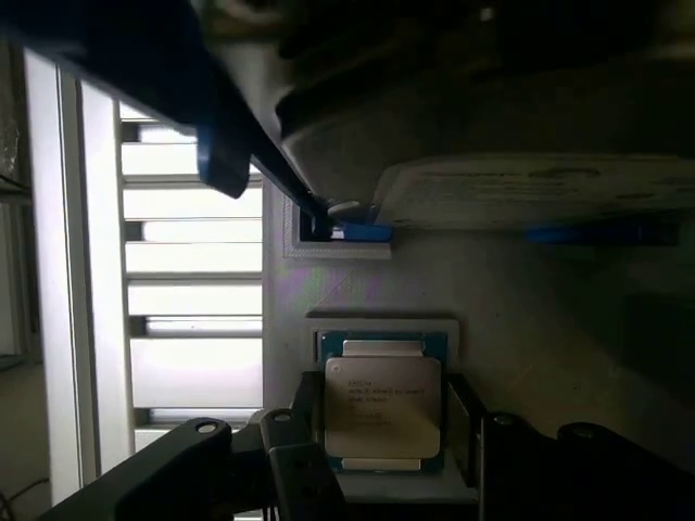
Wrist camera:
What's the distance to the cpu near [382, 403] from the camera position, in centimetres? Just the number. 14.0
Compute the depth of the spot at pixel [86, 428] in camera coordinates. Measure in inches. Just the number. 7.2
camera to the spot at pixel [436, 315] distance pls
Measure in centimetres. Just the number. 16.8
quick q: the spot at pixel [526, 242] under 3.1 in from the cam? no
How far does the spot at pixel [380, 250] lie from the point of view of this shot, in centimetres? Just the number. 12.7
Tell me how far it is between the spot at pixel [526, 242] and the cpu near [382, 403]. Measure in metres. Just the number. 0.083
